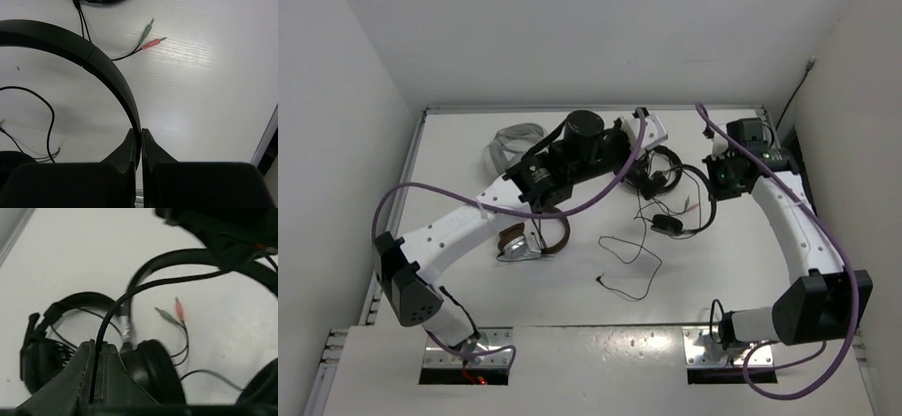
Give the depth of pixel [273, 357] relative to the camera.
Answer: 48.3 centimeters
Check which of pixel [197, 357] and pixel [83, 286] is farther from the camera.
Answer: Pixel [83, 286]
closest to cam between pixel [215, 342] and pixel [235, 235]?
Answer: Pixel [235, 235]
